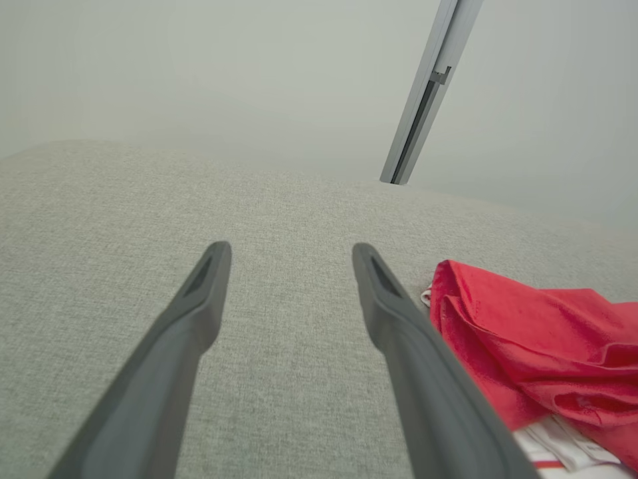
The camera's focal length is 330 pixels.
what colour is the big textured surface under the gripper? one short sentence The surface is grey.
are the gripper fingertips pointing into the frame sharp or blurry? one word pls Blurry
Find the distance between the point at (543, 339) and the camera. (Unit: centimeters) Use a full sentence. The point at (543, 339) has a depth from the camera of 20.9 centimetres.
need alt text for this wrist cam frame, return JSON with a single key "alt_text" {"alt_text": "Two gripper fingers reaching over a fabric-covered surface, with crumpled cloth at the lower right and a metal post behind"}
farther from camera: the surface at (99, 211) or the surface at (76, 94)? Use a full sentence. Of the two, the surface at (99, 211) and the surface at (76, 94), the farther is the surface at (76, 94).
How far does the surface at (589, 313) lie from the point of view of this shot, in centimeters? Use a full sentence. In this image, the depth of the surface at (589, 313) is roughly 22.9 centimetres.
